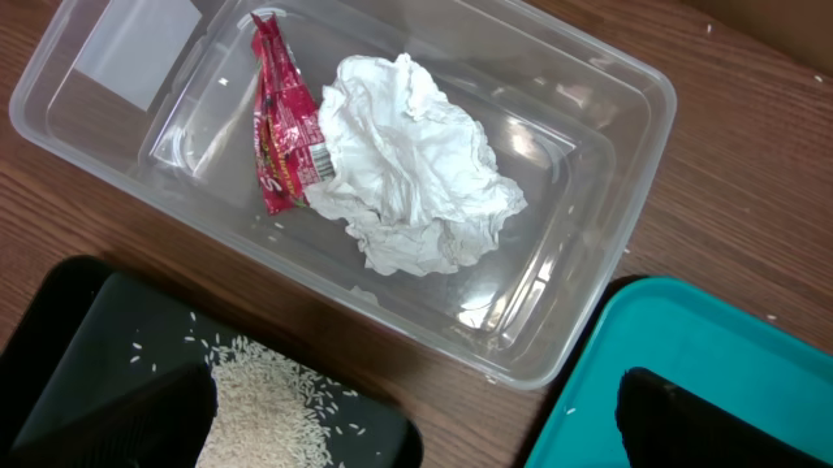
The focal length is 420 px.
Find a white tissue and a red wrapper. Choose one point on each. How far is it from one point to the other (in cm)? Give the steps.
White tissue: at (421, 194), depth ≈ 28.8 cm
Red wrapper: at (290, 150), depth ≈ 29.7 cm
Difference across the image ≈ 9.7 cm
Depth difference = 29.7 - 28.8 = 0.9 cm
Straight-line distance = sqrt(difference across the image^2 + depth difference^2) = sqrt(9.7^2 + 0.9^2) = 9.7 cm
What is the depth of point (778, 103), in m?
0.339
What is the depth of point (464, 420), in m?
0.308
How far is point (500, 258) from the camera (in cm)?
31.8
